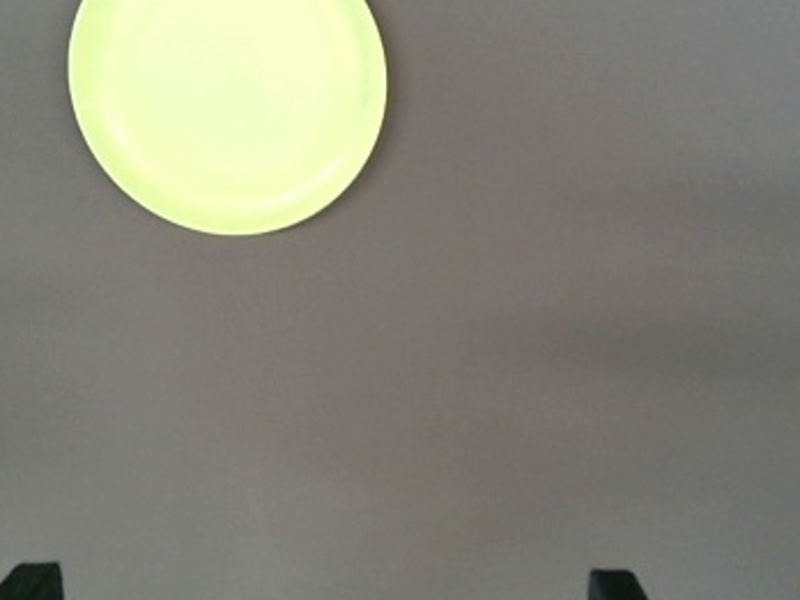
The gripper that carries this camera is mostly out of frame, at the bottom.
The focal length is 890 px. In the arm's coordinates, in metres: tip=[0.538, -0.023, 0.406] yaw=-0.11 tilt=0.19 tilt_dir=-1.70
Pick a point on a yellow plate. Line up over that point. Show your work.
Yellow plate: at (231, 72)
Spot straight below the gripper: (371, 168)
Error right in the image ≈ -0.082 m
Error up in the image ≈ 0.059 m
Image right, in the arm's axes = (cos(yaw), sin(yaw)) = (cos(-0.11), sin(-0.11)) = (0.994, -0.110)
Image up, in the arm's axes = (-sin(yaw), cos(yaw)) = (0.110, 0.994)
Move = error right · image right + error up · image up = -0.082 · (0.994, -0.110) + 0.059 · (0.110, 0.994) = (-0.075, 0.068) m
Goal = tip + move = (0.538, -0.023) + (-0.075, 0.068) = (0.463, 0.045) m
Distance to move = √((-0.075)² + 0.068²) = 0.101 m
Lined up before the move (within 0.02 m)? 0.101 ≥ 0.02, so no
